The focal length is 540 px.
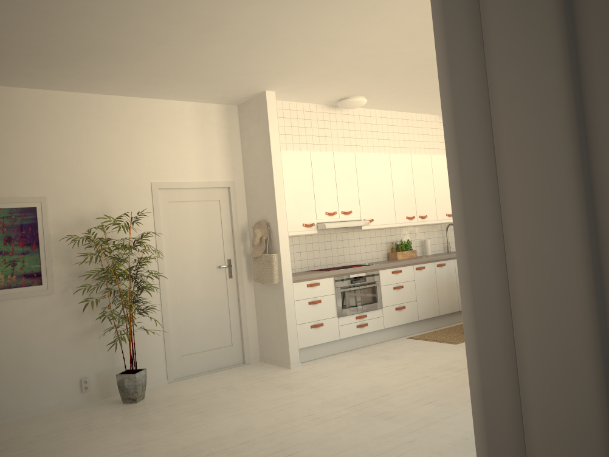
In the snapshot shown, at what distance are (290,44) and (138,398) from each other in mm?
3337

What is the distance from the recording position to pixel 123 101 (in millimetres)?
5352

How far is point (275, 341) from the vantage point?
5.76m

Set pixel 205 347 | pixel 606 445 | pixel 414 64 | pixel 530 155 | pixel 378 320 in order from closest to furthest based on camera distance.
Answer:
pixel 606 445 < pixel 530 155 < pixel 414 64 < pixel 205 347 < pixel 378 320

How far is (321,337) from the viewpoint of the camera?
5878 mm

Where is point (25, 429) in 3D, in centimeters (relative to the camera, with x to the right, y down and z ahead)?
(-223, 161, 432)

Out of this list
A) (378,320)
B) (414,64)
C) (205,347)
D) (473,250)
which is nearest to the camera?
(473,250)

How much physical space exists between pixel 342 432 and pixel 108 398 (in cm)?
255

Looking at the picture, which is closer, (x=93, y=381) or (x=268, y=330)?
(x=93, y=381)

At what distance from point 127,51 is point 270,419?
303cm

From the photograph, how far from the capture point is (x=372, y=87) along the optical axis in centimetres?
586

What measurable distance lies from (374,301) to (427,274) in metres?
1.00

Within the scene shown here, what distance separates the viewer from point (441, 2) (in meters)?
0.61

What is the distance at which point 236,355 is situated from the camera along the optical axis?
592 cm

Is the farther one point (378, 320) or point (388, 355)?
point (378, 320)

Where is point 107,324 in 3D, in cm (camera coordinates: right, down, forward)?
(-186, 91, 512)

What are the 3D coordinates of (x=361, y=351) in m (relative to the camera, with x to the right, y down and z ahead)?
(0.64, 1.38, 6.08)

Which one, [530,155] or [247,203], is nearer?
[530,155]

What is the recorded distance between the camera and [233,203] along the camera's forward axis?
19.6 feet

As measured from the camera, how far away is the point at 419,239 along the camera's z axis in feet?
25.3

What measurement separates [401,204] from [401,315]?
4.79 feet

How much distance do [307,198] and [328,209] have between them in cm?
32

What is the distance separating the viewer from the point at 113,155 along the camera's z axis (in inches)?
207
